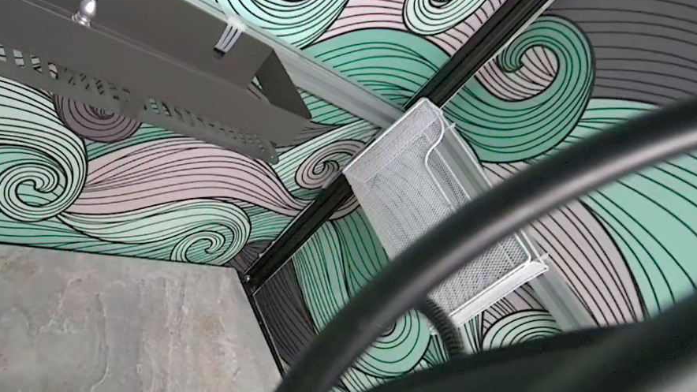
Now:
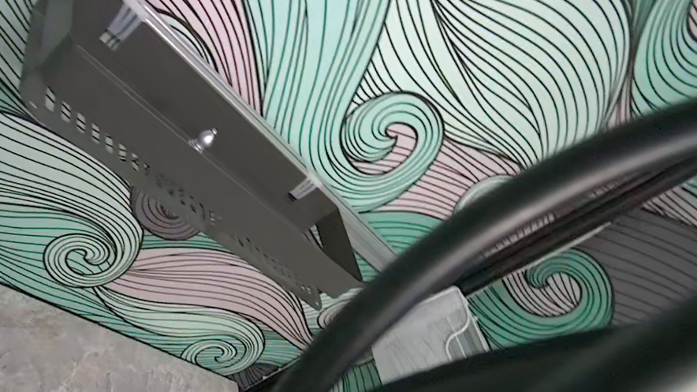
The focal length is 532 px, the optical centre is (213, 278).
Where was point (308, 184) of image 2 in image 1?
[232, 31]
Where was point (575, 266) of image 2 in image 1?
[548, 34]
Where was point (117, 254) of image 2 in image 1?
[66, 174]
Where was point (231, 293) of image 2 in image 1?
[198, 179]
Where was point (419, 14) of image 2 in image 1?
out of view
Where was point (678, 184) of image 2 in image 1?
out of view
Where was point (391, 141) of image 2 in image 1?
out of view
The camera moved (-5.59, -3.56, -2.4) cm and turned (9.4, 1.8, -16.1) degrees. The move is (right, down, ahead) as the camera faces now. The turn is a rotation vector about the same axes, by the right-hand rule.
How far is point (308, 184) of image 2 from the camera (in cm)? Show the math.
Match in image 1: (232, 31)
Lens distortion: small, but non-square pixels can throw off triangulation
Depth ≈ 63.3 cm
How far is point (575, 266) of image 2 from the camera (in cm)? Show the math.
Match in image 1: (548, 34)
Lens distortion: small, but non-square pixels can throw off triangulation
Depth ≈ 77.5 cm
